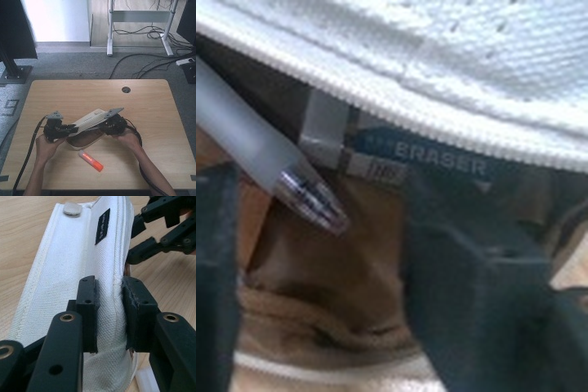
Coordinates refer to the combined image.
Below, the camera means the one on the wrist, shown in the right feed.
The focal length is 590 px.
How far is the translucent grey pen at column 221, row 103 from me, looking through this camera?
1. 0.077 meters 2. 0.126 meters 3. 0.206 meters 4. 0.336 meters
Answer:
2.
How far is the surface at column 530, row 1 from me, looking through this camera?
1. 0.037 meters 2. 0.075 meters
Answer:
2.
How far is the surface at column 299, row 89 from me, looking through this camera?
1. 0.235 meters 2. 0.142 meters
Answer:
2.
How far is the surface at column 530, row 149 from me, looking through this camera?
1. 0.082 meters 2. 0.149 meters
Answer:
1.
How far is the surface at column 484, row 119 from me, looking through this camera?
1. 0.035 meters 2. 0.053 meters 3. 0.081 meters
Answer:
3.
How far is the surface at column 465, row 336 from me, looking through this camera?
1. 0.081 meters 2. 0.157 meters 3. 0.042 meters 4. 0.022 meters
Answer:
1.
